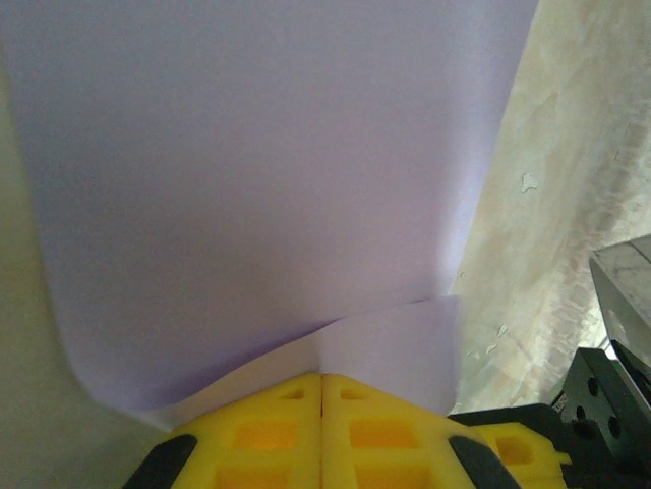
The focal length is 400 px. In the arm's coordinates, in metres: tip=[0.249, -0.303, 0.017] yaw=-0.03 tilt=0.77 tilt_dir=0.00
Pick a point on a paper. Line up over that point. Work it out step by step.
Paper: pixel (256, 172)
Where the gripper would land: (311, 386)
Error right in the picture ~ -0.012 m
Error up in the picture ~ 0.054 m
Picture right, in the arm's axes = (cos(yaw), sin(yaw)) = (cos(-0.03), sin(-0.03)) = (1.000, -0.030)
Picture up, in the arm's axes = (-sin(yaw), cos(yaw)) = (0.030, 1.000)
Move = error right * picture right + error up * picture up = -0.012 * (1.000, -0.030) + 0.054 * (0.030, 1.000) = (-0.010, 0.054) m
Target = tip + move = (0.249, -0.303) + (-0.010, 0.054) = (0.239, -0.249) m
Distance to move = sqrt((-0.010)**2 + 0.054**2) = 0.055 m
Already lined up (within 0.02 m)? 0.055 >= 0.02, so no
